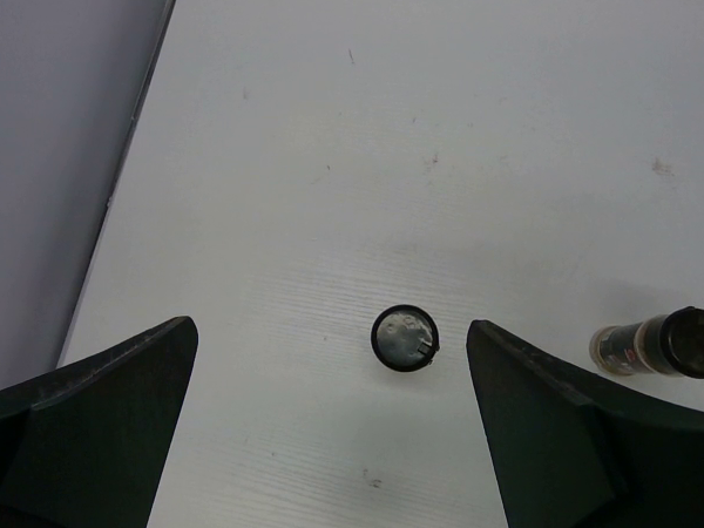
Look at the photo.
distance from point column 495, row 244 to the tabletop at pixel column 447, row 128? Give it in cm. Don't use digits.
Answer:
eleven centimetres
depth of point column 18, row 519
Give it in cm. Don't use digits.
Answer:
seven centimetres
